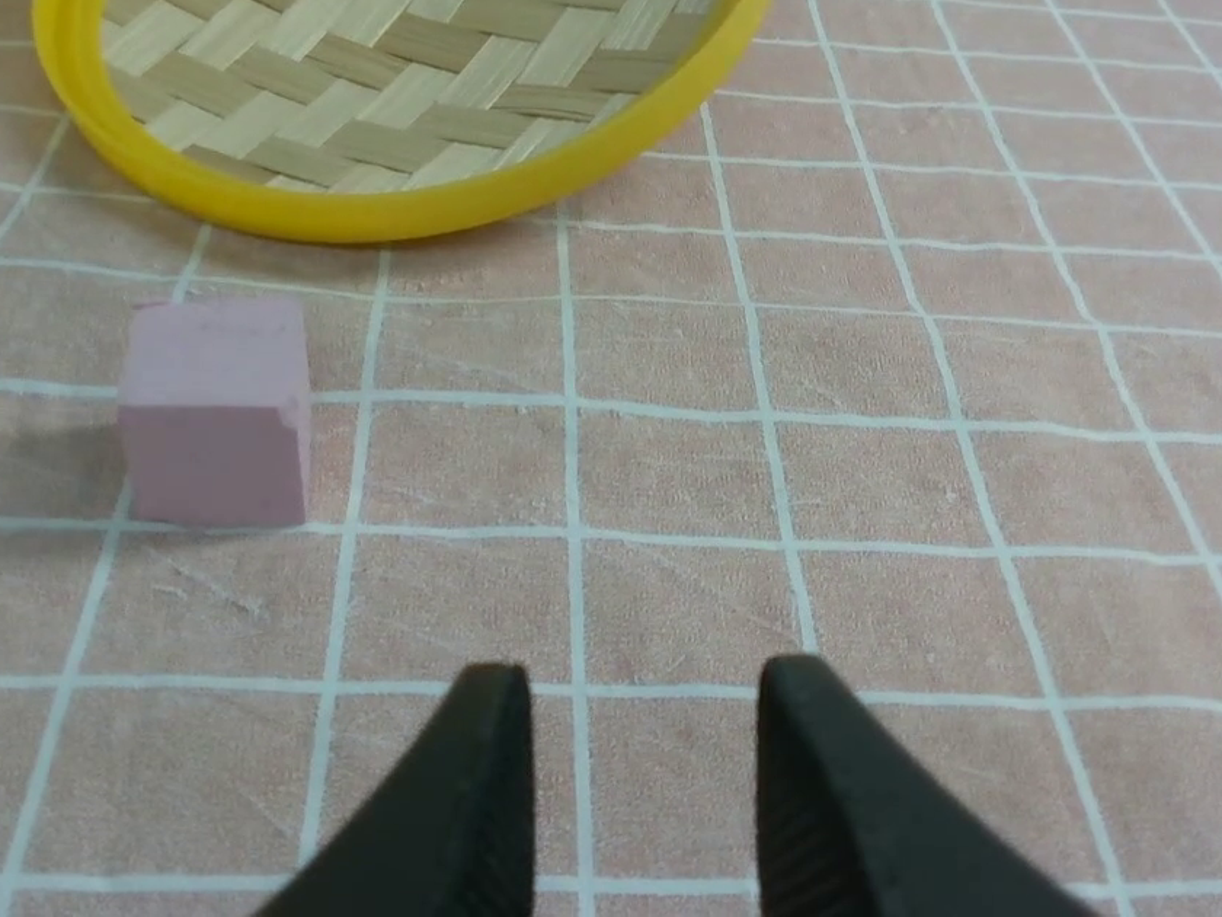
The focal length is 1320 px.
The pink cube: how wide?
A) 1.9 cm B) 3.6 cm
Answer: B
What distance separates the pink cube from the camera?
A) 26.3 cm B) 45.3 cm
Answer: A
